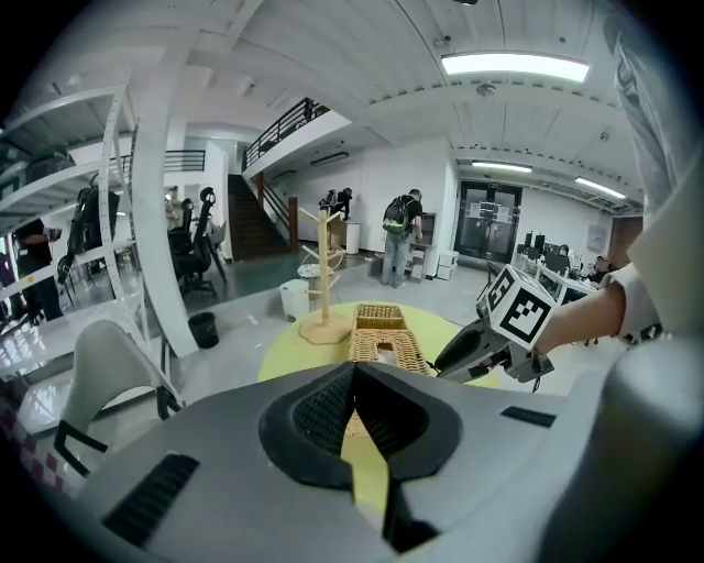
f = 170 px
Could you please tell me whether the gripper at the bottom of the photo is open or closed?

The gripper looks mostly closed, with its black fingers meeting at the tips.

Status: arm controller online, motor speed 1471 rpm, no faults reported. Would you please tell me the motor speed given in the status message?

The motor speed is 1471 rpm.

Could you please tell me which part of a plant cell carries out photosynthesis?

The chloroplast

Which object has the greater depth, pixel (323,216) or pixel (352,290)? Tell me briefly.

That's pixel (352,290).

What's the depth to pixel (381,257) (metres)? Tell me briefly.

Maybe 3.48 metres.

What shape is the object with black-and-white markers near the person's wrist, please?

It is shaped like a cube.

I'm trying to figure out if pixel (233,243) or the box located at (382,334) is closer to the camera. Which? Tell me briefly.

The box located at (382,334) is in front.

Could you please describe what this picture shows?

A fisheye view from a gripper shows a table with a wooden stand and a wicker basket in a large indoor workspace, with people, chairs, shelves and a staircase in the background.

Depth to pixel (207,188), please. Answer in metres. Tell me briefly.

Approximately 1.18 metres.

